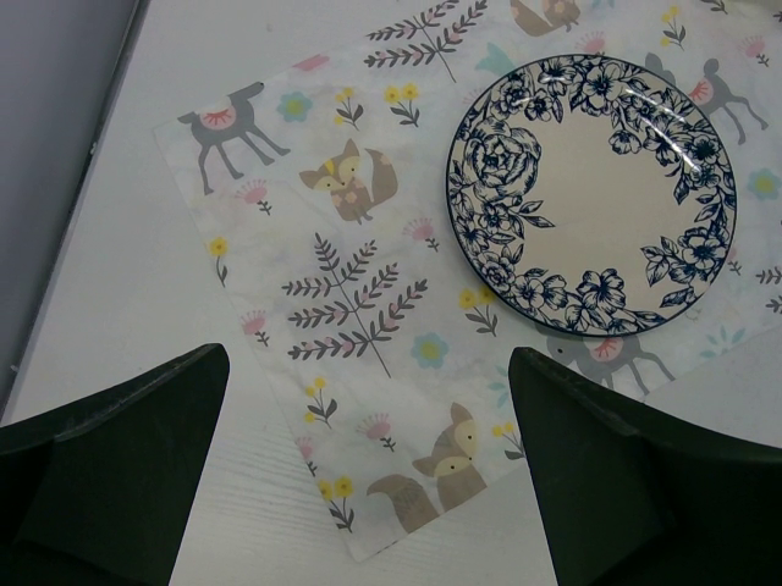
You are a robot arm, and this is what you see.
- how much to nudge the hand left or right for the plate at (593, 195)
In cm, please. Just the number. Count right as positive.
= 16.2
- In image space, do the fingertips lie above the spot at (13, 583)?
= yes
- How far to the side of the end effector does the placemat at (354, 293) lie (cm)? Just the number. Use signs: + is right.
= -1.8
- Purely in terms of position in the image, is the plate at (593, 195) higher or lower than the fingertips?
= higher
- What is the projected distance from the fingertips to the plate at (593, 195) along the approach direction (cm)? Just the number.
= 21.0
